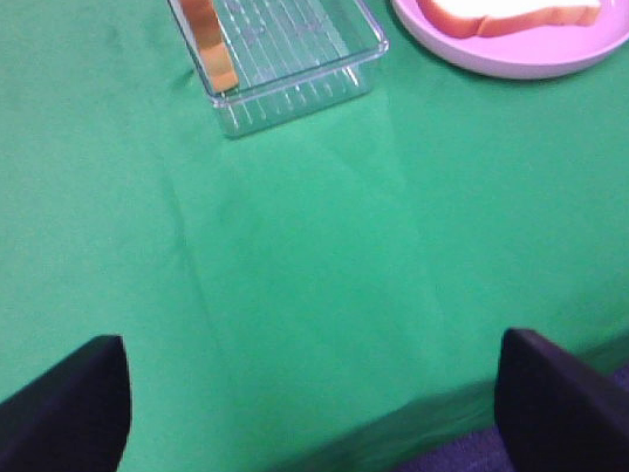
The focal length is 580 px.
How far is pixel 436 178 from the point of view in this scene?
1.343 ft

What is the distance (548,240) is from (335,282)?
145 mm

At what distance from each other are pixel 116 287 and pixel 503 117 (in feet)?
0.986

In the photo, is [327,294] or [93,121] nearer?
[327,294]

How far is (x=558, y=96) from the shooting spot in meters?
0.442

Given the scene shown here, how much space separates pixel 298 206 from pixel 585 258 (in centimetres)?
19.2

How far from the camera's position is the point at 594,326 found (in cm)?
36.4

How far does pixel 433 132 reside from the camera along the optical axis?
0.427 metres

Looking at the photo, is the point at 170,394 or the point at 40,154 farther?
the point at 40,154

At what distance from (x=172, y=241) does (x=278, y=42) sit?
191 mm

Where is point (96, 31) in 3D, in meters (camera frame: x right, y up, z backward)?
(-0.179, 0.168, -0.473)

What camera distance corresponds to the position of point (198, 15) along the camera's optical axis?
37.6 centimetres

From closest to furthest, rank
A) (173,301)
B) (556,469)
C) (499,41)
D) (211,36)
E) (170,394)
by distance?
1. (556,469)
2. (170,394)
3. (173,301)
4. (211,36)
5. (499,41)

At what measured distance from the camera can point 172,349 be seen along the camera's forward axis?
35.4 cm

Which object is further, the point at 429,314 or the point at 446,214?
the point at 446,214

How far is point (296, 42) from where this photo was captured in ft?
1.529

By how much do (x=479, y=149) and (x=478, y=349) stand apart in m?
0.149

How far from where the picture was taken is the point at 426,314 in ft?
1.194

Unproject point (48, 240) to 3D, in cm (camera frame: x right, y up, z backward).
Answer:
(-17.7, -0.3, -38.8)

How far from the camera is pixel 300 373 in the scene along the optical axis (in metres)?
0.347

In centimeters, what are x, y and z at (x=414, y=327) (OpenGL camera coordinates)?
(6.2, -5.6, -36.0)

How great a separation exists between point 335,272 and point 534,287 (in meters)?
0.127

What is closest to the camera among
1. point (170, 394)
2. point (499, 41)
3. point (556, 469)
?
point (556, 469)
